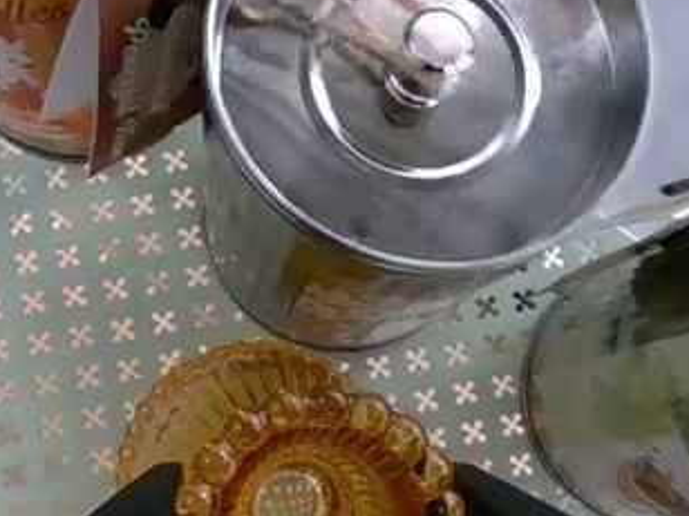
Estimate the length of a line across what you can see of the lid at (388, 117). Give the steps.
Real size ≈ 7.3 cm
Endpoints: (211, 117), (640, 117)
Size in the image = 640 - 211 = 429 px
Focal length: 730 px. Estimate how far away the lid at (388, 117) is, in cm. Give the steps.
Distance = focal length * real size / size in the image = 730 * 7.3 / 429 = 12.4 cm
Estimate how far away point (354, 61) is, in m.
0.120
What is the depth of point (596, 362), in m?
0.169
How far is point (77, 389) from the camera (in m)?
0.202
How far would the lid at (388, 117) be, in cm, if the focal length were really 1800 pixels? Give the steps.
Distance = focal length * real size / size in the image = 1800 * 7.3 / 429 = 30.6 cm
